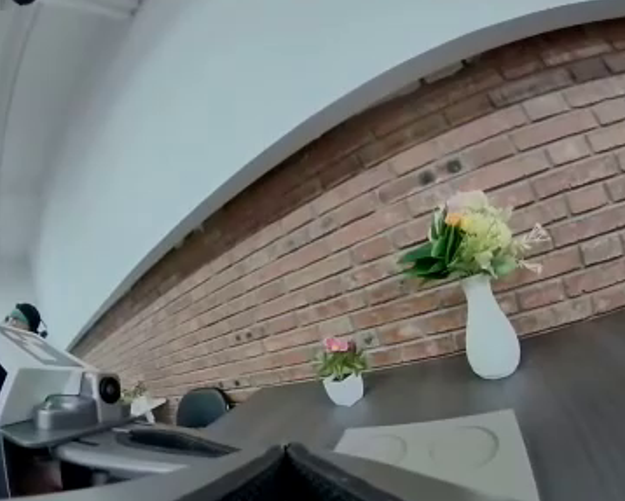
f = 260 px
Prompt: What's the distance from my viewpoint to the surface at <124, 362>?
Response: 147.3 cm

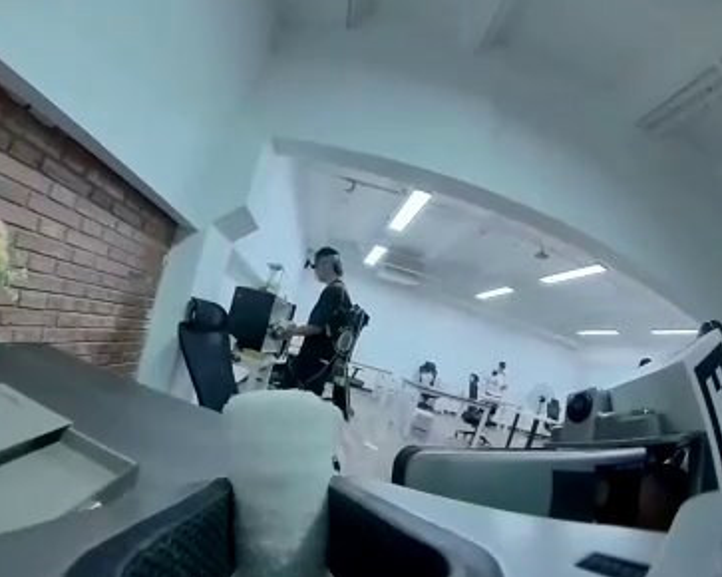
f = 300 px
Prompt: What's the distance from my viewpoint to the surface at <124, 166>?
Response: 78.6 cm

